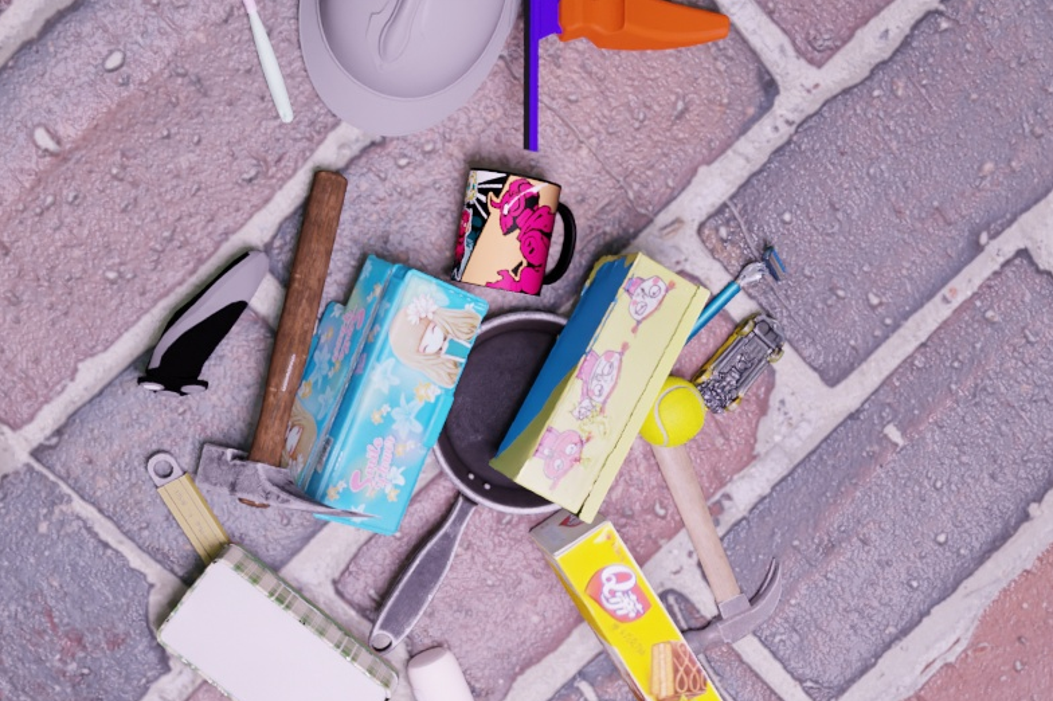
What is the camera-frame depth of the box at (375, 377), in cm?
110.2
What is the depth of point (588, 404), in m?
1.026
